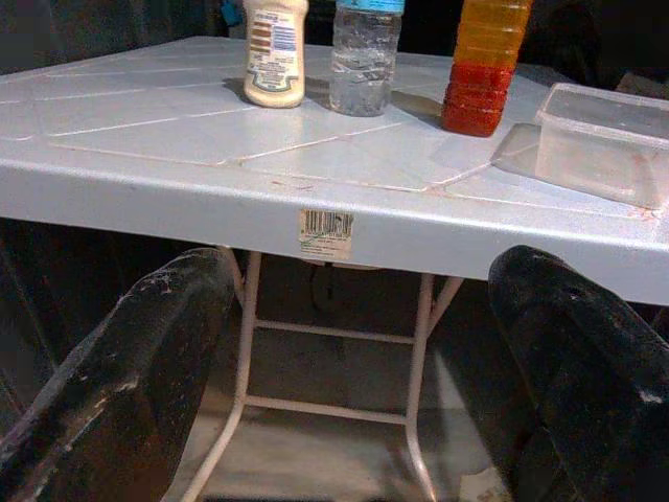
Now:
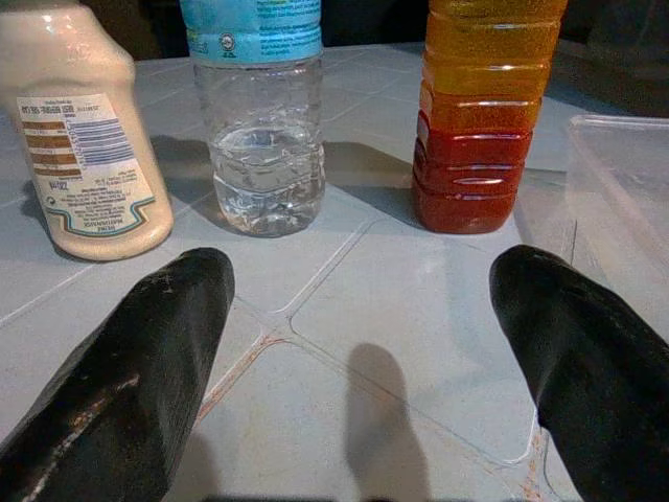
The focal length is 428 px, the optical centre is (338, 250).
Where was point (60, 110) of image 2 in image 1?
[272, 18]
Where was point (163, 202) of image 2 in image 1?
[301, 81]
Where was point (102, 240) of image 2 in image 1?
[268, 93]
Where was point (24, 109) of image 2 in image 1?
[257, 15]
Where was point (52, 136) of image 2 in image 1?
[264, 30]
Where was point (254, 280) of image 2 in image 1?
[338, 125]
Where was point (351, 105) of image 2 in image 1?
[433, 80]
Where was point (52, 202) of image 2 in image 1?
[252, 66]
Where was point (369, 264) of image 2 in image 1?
[402, 132]
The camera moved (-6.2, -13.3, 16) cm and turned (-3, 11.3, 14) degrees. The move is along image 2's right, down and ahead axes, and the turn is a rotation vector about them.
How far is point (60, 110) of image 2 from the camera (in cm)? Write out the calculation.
Match in image 1: (272, 18)
Lens distortion: small
Corrected for the turn = (272, 18) rotated by (3, -11.3, -14) degrees = (115, 8)
Disparity in y = 8 - 110 = -102 px
Pixels from centre = 8 - 250 = -242 px
Depth = (focal length * move down - pixels from centre * move ahead) / disparity = (428 * (-13.3) - (-242) * 16) / (-102) = (-5692.4 - (-3872)) / (-102) = -1820.4 / (-102) = 17.8 cm
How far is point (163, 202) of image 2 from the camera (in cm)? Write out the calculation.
Match in image 1: (301, 81)
Lens distortion: small
Corrected for the turn = (301, 81) rotated by (3, -11.3, -14) degrees = (166, 72)
Disparity in y = 72 - 202 = -130 px
Pixels from centre = 72 - 250 = -178 px
Depth = (focal length * move down - pixels from centre * move ahead) / disparity = (428 * (-13.3) - (-178) * 16) / (-130) = (-5692.4 - (-2848)) / (-130) = -2844.4 / (-130) = 21.9 cm
